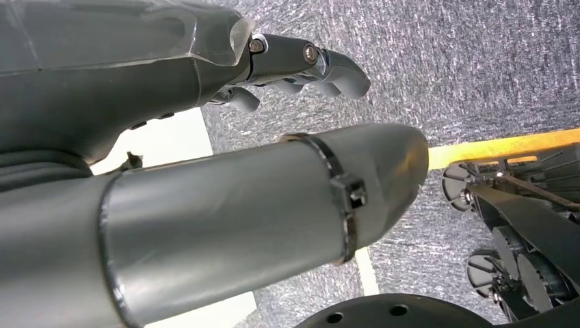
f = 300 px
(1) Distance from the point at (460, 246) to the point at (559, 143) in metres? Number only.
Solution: 0.26
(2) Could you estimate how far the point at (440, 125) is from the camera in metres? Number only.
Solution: 0.55
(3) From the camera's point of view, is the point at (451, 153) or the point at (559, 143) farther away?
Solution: point at (451, 153)
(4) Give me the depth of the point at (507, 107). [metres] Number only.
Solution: 0.48
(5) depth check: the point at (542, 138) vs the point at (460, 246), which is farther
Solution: point at (460, 246)
